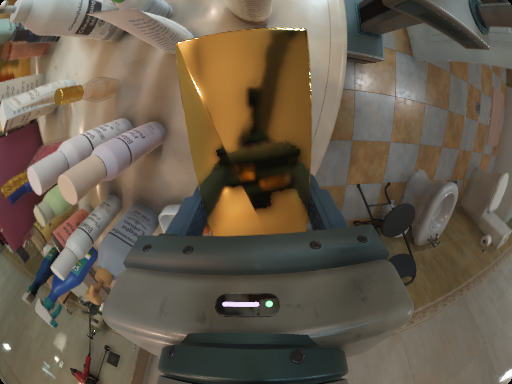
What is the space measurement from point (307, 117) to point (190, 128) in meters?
0.07

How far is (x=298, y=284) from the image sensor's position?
0.178 feet

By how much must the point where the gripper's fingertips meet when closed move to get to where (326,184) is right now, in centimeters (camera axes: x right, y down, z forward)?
(49.7, -4.8, 112.1)

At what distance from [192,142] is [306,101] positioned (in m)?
0.07

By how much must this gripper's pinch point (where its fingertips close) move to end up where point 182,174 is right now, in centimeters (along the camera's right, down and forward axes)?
(-12.0, -2.3, 13.0)

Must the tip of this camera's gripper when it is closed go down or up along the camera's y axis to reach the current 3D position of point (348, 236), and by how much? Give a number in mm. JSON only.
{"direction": "down", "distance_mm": 23}

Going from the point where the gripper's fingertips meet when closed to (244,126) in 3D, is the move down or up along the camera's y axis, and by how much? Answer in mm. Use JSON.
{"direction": "up", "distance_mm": 32}

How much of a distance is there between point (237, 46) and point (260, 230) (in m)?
0.12

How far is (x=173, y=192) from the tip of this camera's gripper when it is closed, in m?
0.21

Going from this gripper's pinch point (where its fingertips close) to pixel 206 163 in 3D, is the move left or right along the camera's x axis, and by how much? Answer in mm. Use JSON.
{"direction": "left", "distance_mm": 31}

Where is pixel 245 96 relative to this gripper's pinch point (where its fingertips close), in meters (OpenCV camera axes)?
(-0.006, -0.048, -0.067)

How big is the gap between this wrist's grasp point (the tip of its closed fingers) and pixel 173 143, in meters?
0.18

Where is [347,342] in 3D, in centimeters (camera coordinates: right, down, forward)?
(2.6, 4.3, 3.8)

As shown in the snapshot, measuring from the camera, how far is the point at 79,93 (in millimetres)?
139

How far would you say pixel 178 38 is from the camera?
0.15m

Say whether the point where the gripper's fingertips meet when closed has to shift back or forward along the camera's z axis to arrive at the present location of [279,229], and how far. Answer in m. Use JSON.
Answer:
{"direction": "back", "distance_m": 0.022}

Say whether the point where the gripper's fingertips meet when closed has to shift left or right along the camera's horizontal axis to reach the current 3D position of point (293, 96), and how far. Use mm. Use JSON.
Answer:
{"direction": "right", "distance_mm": 20}

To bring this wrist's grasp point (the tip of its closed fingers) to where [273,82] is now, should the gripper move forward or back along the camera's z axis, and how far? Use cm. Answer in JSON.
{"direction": "back", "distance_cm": 7.2}

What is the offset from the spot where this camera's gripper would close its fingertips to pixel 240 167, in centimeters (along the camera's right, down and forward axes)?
(-1.0, -1.0, -4.6)

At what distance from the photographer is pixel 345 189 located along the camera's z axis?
4.273ft
